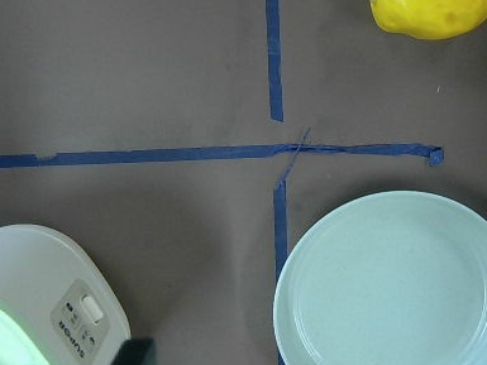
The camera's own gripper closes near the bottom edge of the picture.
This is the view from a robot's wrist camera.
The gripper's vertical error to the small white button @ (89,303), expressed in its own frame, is 78 millimetres down.
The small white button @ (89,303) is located 288 millimetres from the end effector's fingertips.
